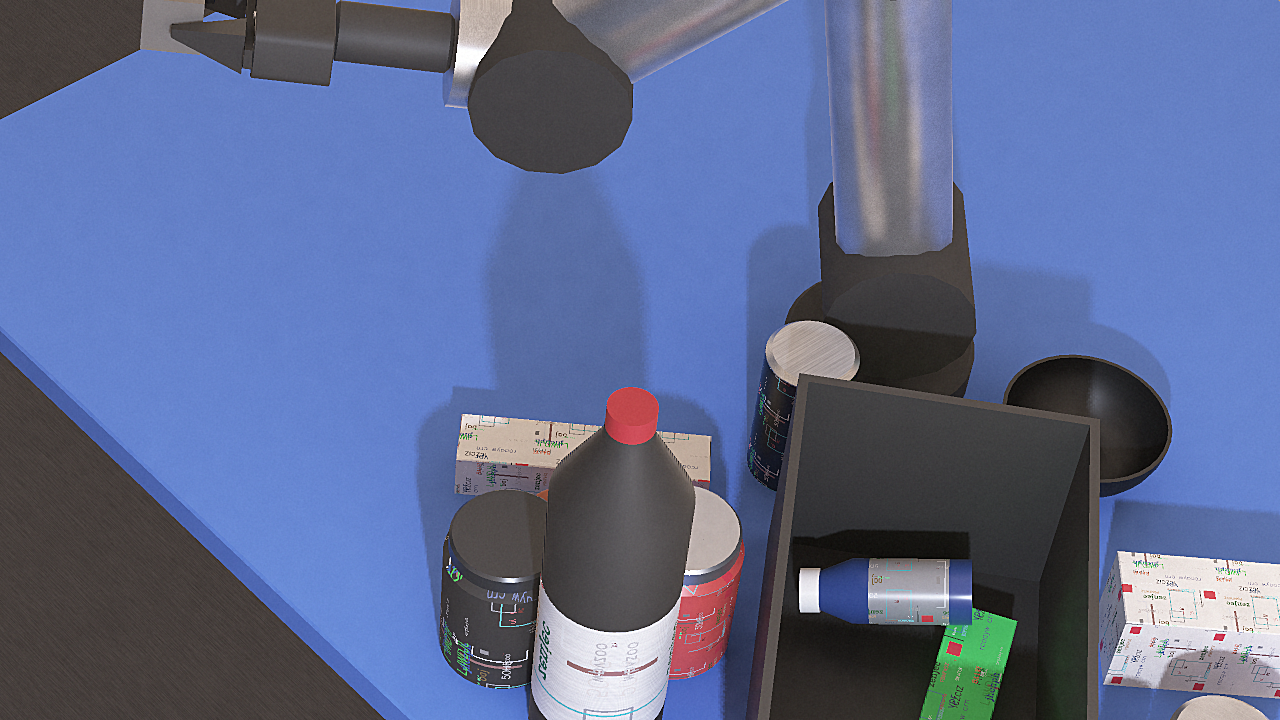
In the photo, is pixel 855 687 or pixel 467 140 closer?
pixel 855 687

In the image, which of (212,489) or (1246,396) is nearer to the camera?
(212,489)

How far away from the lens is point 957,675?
1661 millimetres

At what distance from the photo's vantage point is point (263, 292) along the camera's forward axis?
1.90m

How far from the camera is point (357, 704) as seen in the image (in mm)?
2715

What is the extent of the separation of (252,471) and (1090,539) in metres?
0.59

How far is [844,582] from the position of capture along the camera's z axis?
1672 mm

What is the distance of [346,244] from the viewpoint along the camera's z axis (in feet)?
6.38

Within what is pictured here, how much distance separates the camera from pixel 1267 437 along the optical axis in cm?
188.7

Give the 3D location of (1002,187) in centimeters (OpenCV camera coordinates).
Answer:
(29.6, -14.1, 205.3)

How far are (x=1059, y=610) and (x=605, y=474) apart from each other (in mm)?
375

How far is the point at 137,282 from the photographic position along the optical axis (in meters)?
1.90

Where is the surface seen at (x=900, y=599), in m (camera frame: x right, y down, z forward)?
(0.173, 0.159, 1.664)

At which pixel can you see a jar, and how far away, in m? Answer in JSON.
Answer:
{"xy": [493, 587], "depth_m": 1.592}

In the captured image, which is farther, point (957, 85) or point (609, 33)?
point (957, 85)

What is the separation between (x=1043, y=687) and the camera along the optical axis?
167.5 cm

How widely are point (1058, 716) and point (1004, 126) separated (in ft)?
2.18

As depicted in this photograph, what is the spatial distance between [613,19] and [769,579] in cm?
37.7
